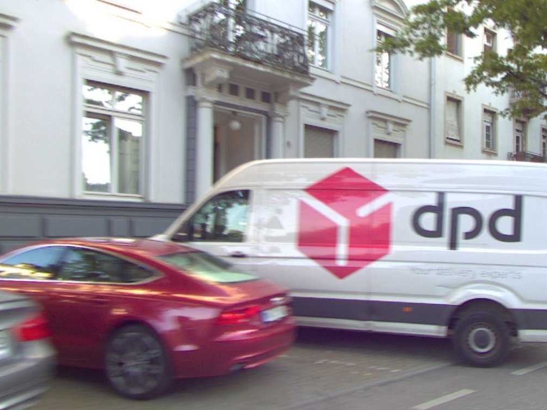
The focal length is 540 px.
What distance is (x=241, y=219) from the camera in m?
7.49

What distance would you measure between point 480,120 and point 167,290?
57.6 feet

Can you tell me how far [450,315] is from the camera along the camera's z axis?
6.98m

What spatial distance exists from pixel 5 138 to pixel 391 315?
7.27 meters

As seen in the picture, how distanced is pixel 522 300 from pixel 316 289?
2.62 meters

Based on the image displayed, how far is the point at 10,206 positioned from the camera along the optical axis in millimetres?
9807

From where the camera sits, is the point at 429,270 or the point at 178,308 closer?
the point at 178,308

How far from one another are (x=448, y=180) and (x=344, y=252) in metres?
1.61

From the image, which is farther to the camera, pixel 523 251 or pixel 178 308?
pixel 523 251

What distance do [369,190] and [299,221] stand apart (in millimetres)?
1022

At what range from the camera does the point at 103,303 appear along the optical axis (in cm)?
526

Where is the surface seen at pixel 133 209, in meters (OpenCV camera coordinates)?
(-2.80, 0.10, 11.19)

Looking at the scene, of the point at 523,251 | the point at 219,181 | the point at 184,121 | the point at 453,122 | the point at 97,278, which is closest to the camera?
the point at 97,278

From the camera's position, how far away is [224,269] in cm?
615

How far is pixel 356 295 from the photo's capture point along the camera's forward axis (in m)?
7.02

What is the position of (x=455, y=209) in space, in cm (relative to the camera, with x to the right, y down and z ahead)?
(230, 5, 670)

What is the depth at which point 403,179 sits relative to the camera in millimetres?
7016

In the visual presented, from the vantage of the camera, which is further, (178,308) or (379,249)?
(379,249)

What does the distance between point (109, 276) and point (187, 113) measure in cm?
668

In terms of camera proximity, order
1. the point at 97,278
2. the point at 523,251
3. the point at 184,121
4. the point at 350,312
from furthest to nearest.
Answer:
the point at 184,121, the point at 350,312, the point at 523,251, the point at 97,278

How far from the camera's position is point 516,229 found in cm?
649

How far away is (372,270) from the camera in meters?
6.97

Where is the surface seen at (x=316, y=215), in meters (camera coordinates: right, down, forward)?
(0.58, 0.14, 7.28)
